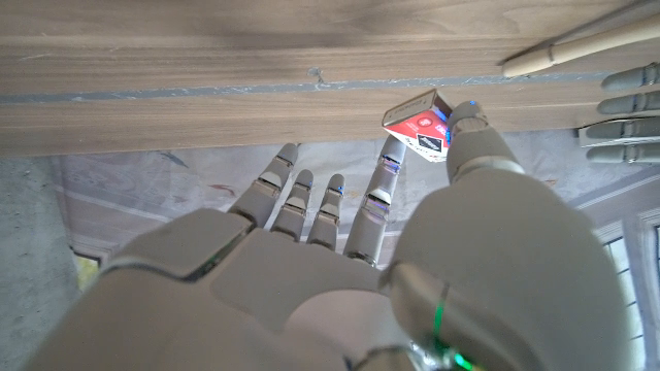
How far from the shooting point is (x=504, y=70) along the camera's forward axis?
0.240 metres

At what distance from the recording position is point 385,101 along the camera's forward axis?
0.319 m

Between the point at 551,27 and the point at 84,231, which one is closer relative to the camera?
the point at 551,27

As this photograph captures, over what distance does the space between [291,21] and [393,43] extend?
0.089m

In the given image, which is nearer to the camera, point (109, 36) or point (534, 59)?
point (109, 36)

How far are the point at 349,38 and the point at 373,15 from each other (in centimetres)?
2.8

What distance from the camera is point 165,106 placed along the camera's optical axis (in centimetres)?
28.4

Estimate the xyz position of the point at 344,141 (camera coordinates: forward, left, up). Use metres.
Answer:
(0.526, -0.025, 0.110)

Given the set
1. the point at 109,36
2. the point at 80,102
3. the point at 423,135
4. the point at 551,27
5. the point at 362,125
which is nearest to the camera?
the point at 423,135

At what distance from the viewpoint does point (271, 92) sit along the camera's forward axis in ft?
0.875

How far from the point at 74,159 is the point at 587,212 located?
1199mm

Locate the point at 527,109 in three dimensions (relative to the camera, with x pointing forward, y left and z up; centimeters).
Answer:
(40.6, -34.3, 13.7)

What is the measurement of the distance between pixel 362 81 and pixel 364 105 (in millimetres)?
69

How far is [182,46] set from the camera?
0.597ft

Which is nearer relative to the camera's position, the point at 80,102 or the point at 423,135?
the point at 423,135

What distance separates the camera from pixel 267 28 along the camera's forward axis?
170 mm

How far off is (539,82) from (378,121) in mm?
218

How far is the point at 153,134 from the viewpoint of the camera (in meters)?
0.381

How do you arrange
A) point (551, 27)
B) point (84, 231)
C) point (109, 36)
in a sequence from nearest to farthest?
1. point (109, 36)
2. point (551, 27)
3. point (84, 231)

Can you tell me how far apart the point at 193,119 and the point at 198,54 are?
0.544 ft

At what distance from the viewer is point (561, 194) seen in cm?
58.2

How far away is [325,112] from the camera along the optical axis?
345mm

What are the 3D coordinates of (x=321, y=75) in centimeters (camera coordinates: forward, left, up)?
(24.0, 1.3, 11.4)
